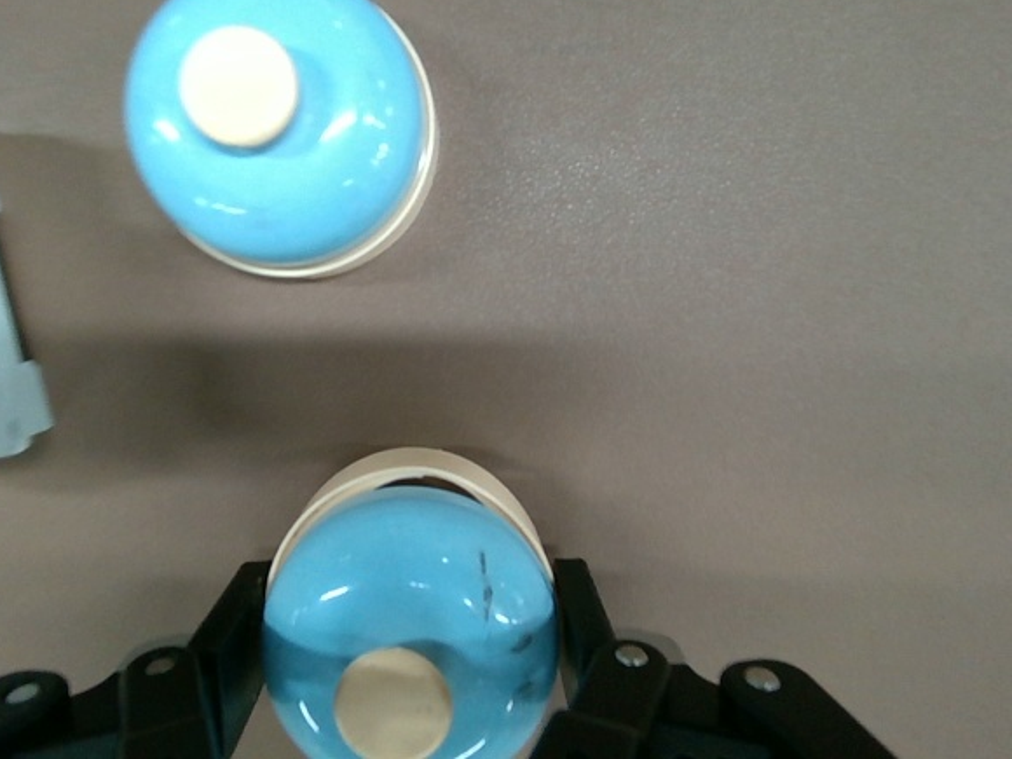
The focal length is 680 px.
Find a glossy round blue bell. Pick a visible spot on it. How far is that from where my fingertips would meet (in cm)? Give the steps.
Where the fingertips would meet: at (412, 588), depth: about 16.4 cm
Glossy round blue bell: at (281, 103), depth: about 11.4 cm
Forward = object depth - fingertip depth = 11.4 - 16.4 = -5.0 cm
Right of the fingertips: about -1.9 cm
Down from the fingertips: about -10.0 cm
Total distance = sqrt(forward^2 + right^2 + down^2) = sqrt((-5.0)^2 + (-1.9)^2 + (-10.0)^2) = 11.3 cm
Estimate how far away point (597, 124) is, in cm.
15.3
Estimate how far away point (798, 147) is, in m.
0.15
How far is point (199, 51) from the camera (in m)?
0.11
